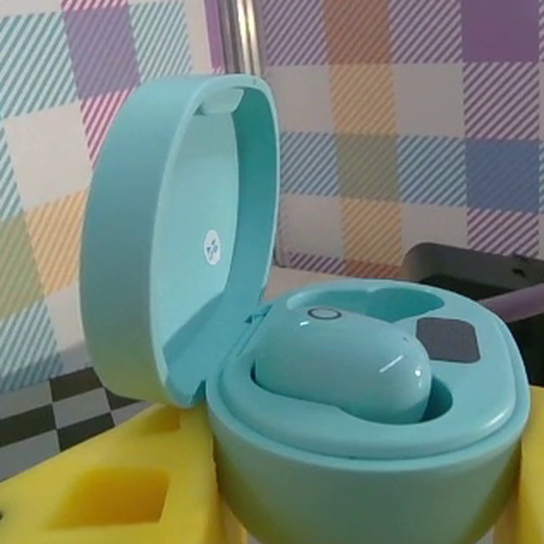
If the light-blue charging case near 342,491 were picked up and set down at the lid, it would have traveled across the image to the left.
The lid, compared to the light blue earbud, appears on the left side in the image.
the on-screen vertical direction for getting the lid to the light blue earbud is down
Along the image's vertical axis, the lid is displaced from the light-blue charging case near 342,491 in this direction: up.
